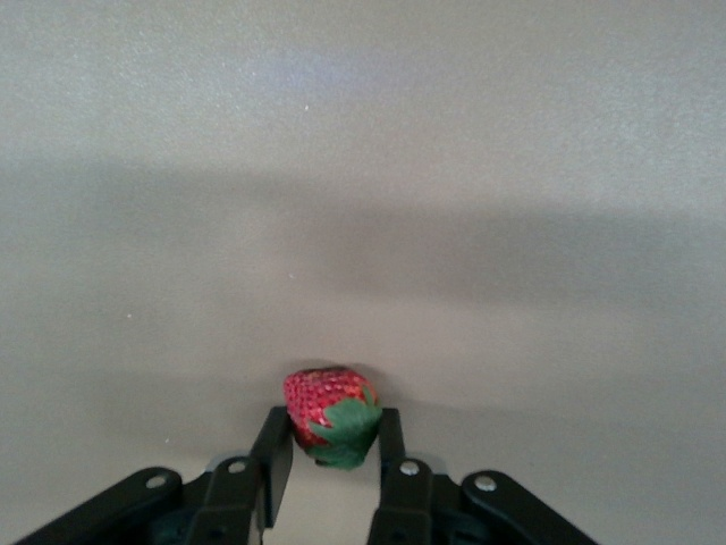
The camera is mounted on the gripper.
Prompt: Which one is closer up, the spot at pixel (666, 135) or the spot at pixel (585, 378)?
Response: The spot at pixel (666, 135)

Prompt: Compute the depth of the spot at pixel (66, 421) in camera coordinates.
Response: 6.7 inches

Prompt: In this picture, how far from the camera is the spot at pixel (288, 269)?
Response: 6.0 inches

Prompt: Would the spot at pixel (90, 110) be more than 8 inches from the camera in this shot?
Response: Nope

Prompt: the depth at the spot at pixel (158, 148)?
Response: 5.6 inches

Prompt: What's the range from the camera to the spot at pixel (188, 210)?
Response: 5.8 inches

